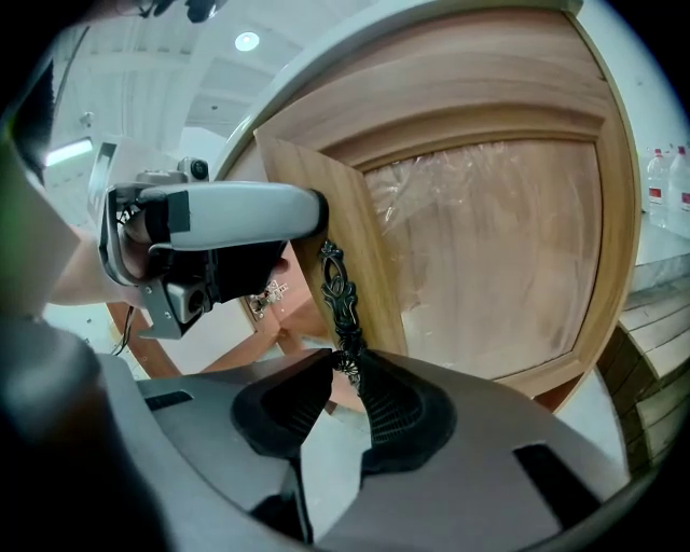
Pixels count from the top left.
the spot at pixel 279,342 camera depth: 38.2 cm
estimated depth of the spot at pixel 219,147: 265.1 cm
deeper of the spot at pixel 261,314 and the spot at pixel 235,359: the spot at pixel 261,314
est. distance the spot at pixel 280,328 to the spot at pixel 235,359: 12.8 cm
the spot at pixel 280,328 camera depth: 37.4 cm
